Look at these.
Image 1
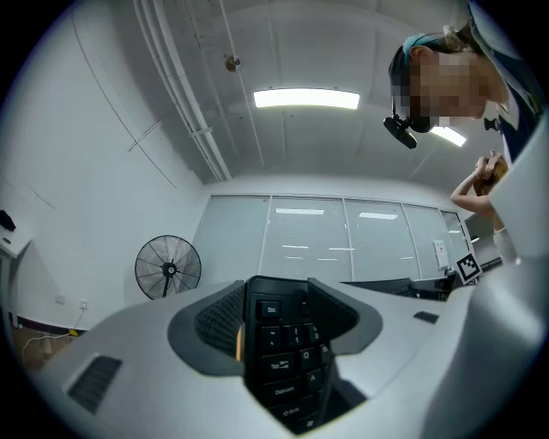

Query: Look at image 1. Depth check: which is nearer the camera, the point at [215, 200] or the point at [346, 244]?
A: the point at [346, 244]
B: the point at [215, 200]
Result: A
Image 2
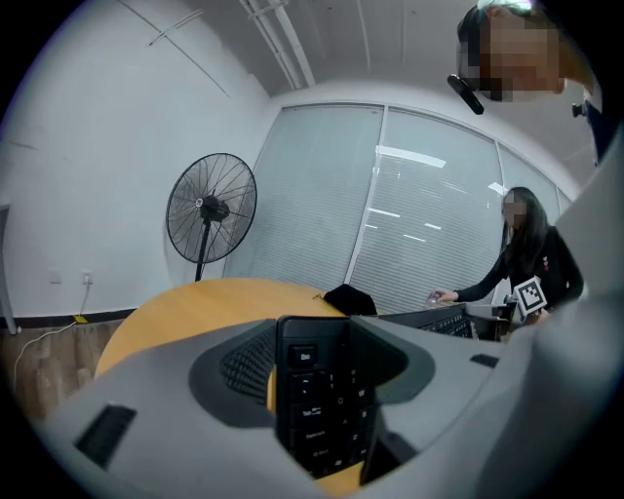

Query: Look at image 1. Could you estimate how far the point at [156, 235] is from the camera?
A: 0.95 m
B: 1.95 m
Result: A
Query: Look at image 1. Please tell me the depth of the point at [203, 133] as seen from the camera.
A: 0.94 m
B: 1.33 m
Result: B
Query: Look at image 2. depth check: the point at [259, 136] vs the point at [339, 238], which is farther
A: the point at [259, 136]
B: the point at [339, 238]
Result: A
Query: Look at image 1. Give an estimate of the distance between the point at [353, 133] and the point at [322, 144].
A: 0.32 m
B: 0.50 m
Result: B
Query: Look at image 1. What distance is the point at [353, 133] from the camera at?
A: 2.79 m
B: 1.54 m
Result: B
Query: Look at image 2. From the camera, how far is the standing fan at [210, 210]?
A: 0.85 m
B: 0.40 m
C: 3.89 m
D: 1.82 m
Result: A
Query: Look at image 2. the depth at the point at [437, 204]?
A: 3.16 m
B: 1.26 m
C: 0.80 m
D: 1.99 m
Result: C
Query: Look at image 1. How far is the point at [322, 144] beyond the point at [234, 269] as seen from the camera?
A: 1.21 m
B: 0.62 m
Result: B
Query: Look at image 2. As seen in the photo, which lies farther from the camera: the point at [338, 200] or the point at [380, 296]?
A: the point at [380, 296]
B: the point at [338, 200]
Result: B
